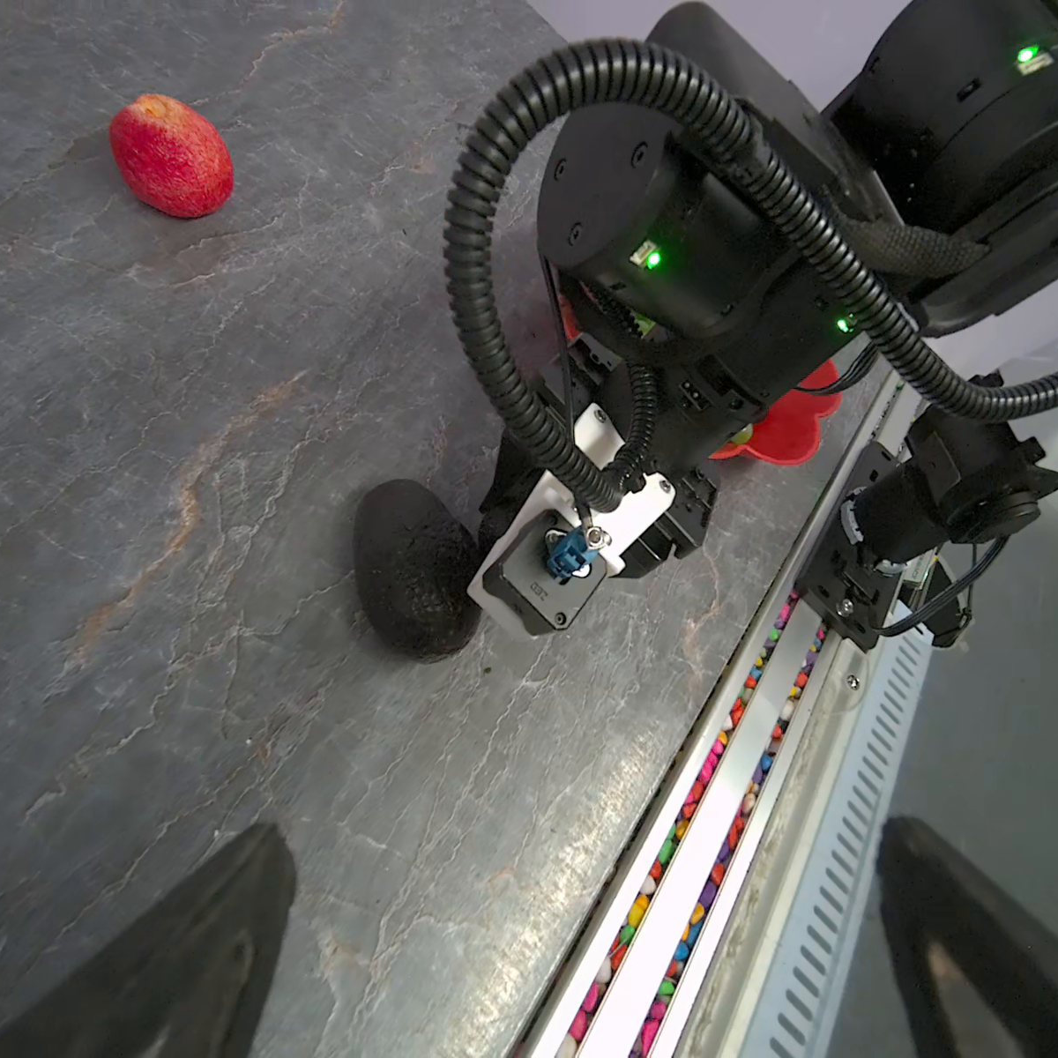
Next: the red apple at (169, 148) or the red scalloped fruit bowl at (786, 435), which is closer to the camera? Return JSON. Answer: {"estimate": "red apple"}
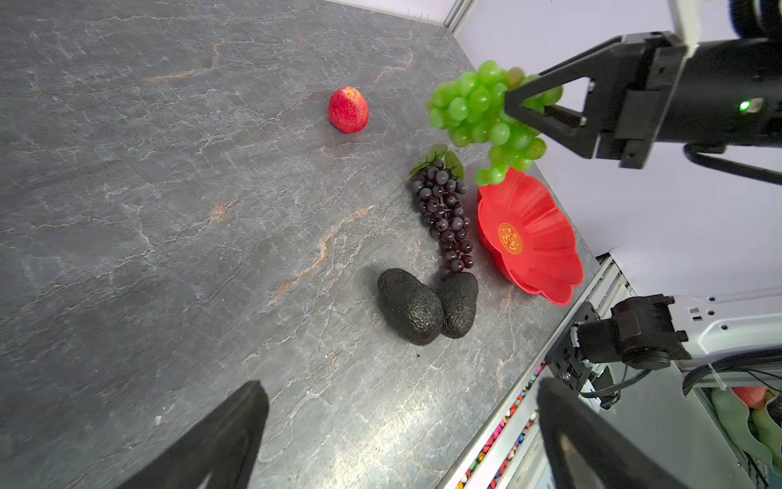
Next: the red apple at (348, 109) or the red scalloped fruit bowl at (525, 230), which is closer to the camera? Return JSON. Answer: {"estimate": "red apple"}
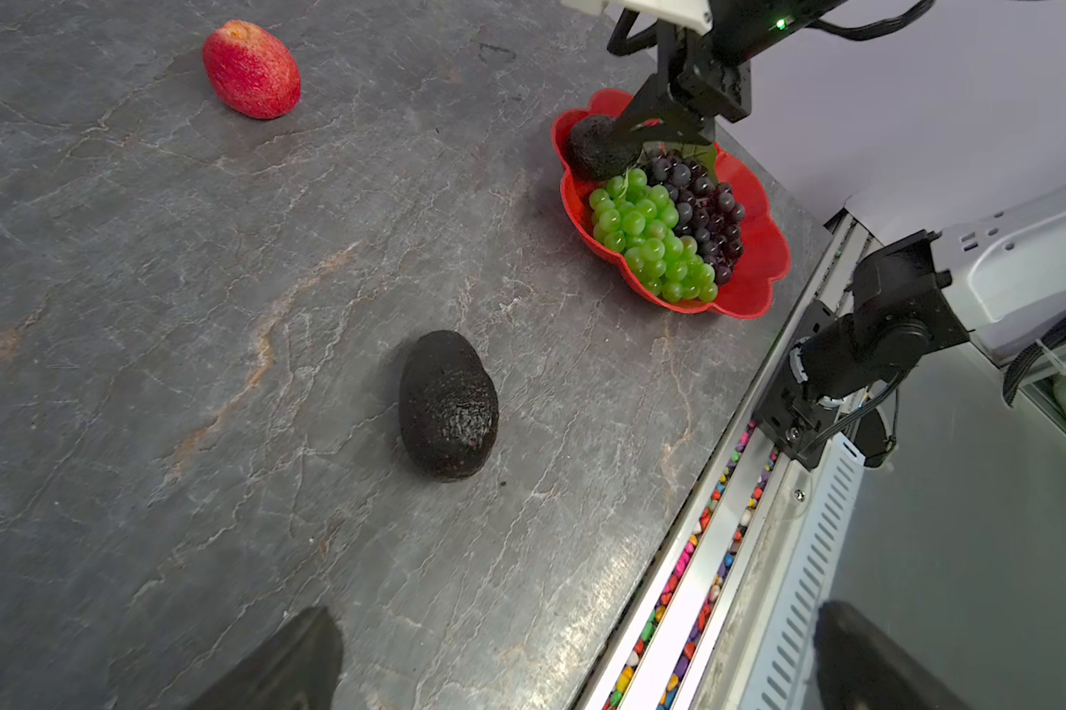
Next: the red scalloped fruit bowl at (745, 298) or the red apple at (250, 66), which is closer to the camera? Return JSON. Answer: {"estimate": "red apple"}
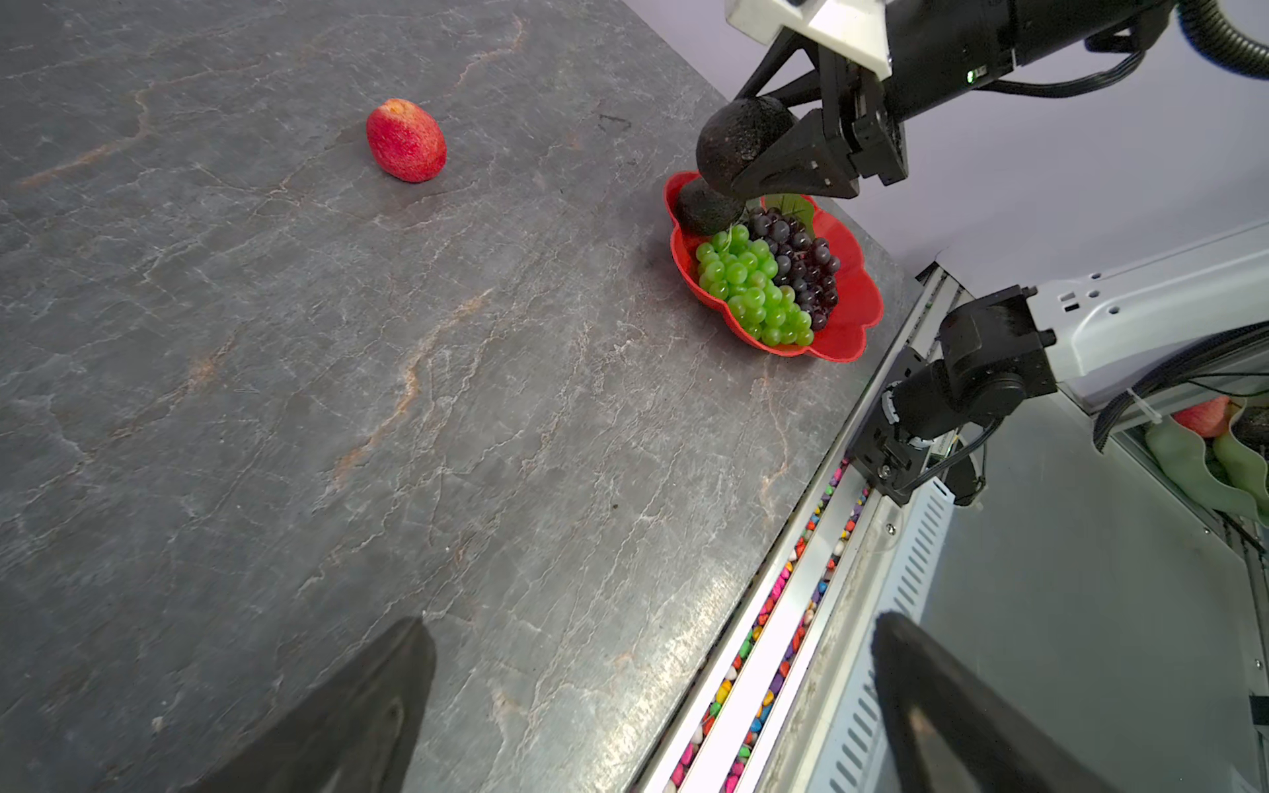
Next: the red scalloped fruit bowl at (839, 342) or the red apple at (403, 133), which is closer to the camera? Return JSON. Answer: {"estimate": "red apple"}
